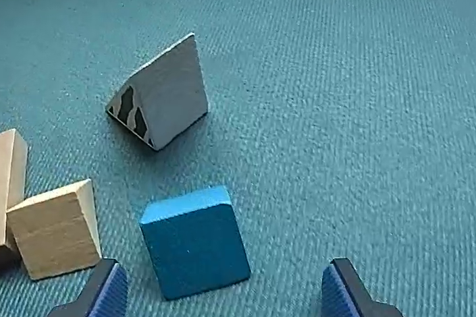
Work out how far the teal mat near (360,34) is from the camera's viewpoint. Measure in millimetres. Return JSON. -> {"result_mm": 202}
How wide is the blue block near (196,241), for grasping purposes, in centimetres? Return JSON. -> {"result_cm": 2.9}
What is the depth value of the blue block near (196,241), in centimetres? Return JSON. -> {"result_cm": 12.7}
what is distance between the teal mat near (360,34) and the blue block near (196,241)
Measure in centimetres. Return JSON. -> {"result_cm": 14.1}
